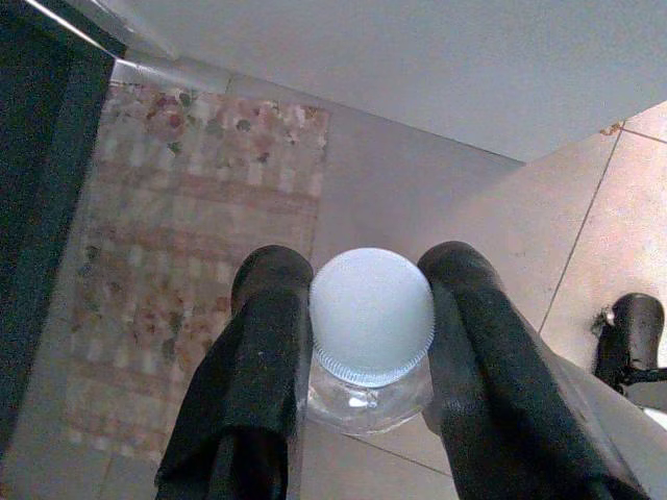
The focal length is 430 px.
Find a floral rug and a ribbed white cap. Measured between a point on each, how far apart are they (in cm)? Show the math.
Floral rug: at (178, 260), depth ≈ 71.2 cm
Ribbed white cap: at (372, 317), depth ≈ 8.5 cm
Offset in the image plane ≈ 27.6 cm
Depth offset = 71.2 − 8.5 = 62.7 cm
Total distance = √(offset in the image plane² + depth offset²) = √(27.6² + 62.7²) = 68.5 cm
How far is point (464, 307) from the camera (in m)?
0.077
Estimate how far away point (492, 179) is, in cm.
64.6
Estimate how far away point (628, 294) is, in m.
0.634
